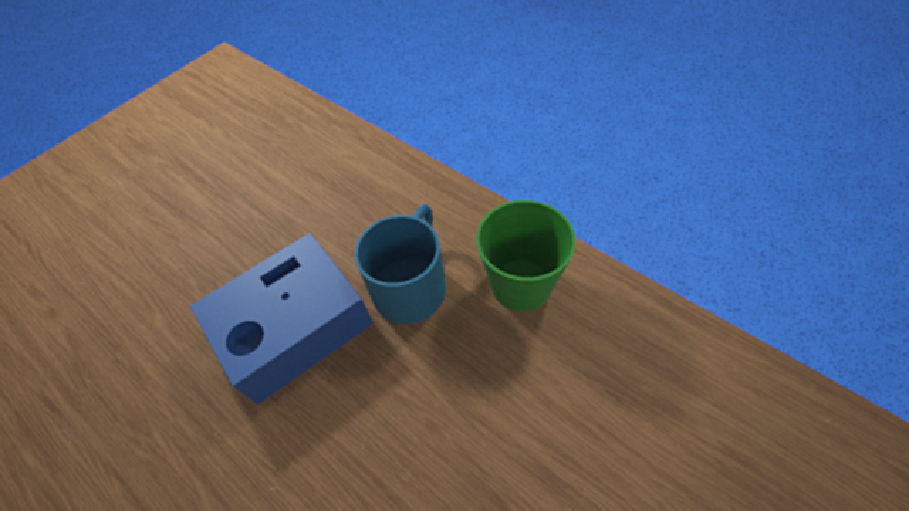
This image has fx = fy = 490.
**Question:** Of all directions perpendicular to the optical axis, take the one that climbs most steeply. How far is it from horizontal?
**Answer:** 34 deg

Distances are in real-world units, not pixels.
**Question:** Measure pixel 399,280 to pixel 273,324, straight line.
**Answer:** 0.139 metres

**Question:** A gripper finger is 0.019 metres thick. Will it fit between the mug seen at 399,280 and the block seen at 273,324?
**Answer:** no

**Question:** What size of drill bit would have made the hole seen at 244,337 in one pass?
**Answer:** 0.036 metres

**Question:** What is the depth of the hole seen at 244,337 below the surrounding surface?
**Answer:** 0.020 metres

